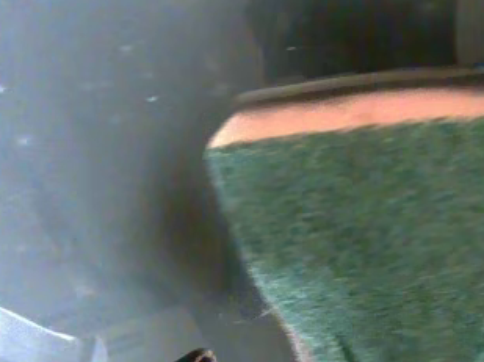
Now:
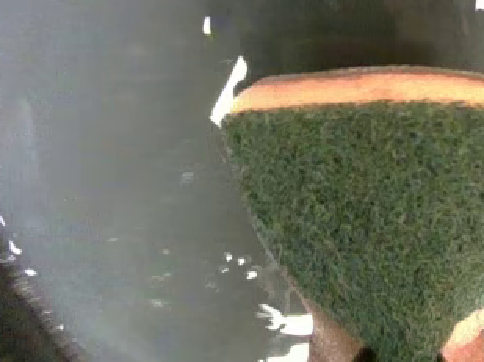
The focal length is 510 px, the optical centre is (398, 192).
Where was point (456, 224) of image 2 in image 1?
moved
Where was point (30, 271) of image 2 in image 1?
out of view
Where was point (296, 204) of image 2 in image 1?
moved
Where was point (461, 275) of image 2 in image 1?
moved
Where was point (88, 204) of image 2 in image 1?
out of view
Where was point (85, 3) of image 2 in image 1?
out of view
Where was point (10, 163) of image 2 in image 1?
out of view
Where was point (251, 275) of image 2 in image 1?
out of view
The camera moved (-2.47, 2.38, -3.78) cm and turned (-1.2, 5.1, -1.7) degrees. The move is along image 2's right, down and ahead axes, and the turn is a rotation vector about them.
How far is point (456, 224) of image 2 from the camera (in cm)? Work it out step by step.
Match in image 1: it moved, so can't triangulate
Depth by eye ~ 7.8 cm
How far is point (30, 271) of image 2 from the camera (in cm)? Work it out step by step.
Match in image 1: out of view, so can't triangulate
Depth by eye ~ 14.2 cm
